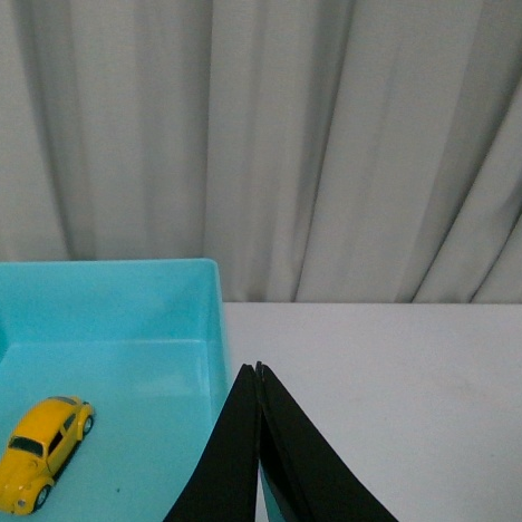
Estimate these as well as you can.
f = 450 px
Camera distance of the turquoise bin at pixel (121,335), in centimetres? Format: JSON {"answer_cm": 49.4}
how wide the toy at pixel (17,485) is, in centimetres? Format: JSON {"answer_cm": 4.7}
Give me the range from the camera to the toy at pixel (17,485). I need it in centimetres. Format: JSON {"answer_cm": 31.7}
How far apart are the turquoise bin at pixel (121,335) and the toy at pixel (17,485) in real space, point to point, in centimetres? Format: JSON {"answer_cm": 20.0}
